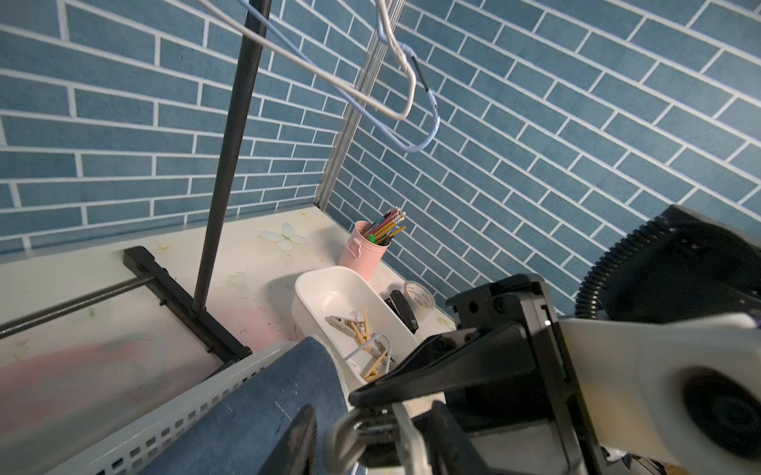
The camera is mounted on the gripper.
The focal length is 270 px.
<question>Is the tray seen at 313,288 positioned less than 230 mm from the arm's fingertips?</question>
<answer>no</answer>
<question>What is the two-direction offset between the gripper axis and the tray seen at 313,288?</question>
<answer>115 mm left, 203 mm down</answer>
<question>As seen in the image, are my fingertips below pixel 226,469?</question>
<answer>no</answer>
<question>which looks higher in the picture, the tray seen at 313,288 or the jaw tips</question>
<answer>the tray seen at 313,288</answer>
